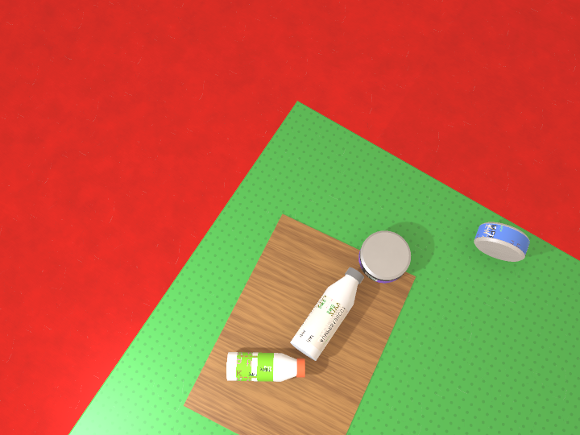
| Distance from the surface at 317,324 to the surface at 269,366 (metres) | 0.102 m |
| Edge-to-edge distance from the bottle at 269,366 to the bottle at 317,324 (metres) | 0.007 m |
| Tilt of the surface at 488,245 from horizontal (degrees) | 89° |
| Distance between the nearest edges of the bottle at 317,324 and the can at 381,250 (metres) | 0.010 m |
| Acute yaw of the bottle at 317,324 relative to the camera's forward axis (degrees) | 35° |
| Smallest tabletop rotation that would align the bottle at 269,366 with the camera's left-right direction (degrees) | 1° |
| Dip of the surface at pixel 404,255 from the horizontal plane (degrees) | 3° |
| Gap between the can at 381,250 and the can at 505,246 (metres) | 0.109 m |
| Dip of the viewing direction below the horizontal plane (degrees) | 73° |
